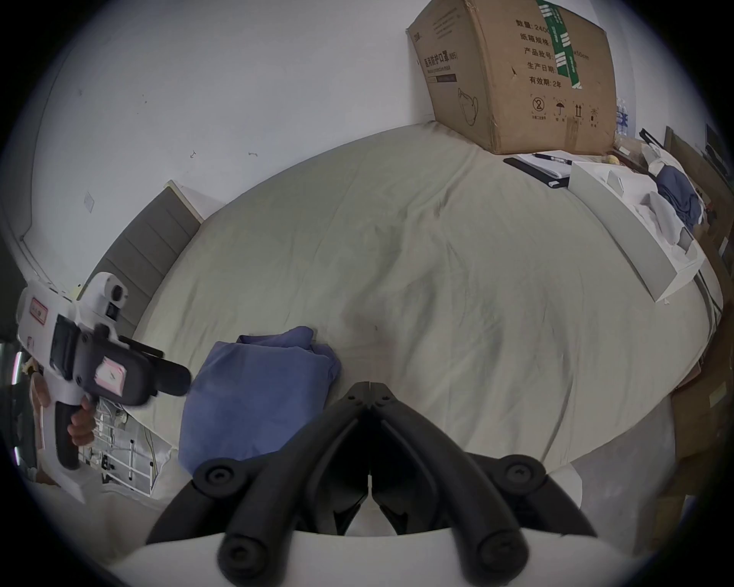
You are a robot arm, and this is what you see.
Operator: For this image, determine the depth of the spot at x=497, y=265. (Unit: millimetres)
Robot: 238 millimetres
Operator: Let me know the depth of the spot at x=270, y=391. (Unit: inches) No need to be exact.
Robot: 8 inches
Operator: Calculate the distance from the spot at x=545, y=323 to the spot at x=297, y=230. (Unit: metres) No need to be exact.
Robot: 0.46 metres
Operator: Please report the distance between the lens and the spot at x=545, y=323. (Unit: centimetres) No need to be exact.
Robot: 18 centimetres
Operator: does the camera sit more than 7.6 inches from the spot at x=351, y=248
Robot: yes
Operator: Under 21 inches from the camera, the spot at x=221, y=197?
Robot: no
